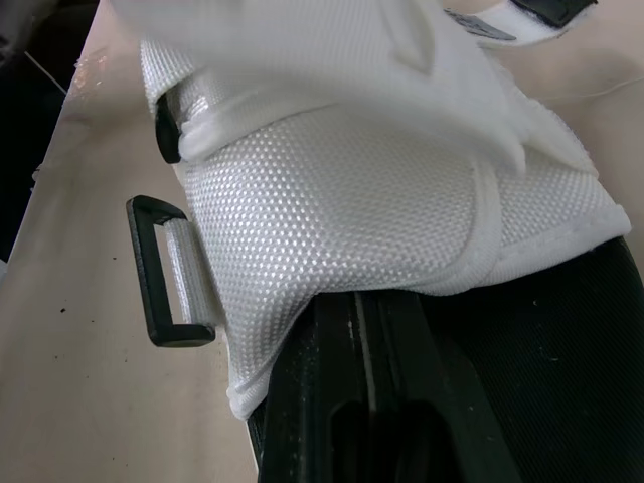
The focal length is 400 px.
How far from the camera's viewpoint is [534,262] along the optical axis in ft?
0.278

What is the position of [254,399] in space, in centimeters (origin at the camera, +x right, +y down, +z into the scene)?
(-1.4, 3.4, 8.4)

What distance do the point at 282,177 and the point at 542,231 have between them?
0.185 feet

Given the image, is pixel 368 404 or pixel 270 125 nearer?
pixel 368 404

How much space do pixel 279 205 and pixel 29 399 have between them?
132mm

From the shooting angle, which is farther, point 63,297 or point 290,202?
point 63,297

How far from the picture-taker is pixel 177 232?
0.101 metres

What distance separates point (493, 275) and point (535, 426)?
3.3cm

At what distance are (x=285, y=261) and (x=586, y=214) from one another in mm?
69

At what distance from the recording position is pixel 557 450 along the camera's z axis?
0.262 ft

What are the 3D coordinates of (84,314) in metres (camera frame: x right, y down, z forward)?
(-0.091, 0.029, 0.153)

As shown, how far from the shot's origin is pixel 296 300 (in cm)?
6.7

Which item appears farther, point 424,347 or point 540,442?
point 540,442

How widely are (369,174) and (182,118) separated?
4.5 centimetres

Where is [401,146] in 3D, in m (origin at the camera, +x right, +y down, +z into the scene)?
(0.016, -0.018, 0.077)

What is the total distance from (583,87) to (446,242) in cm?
12.0

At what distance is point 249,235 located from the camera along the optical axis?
7.4cm

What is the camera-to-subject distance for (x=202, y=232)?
0.088 metres

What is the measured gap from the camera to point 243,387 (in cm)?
8.4

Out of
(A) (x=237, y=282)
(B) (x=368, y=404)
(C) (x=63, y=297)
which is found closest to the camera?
(B) (x=368, y=404)

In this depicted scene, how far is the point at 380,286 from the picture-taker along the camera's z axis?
0.066 metres

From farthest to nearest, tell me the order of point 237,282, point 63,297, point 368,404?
point 63,297 > point 237,282 > point 368,404

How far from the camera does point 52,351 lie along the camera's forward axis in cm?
14.6
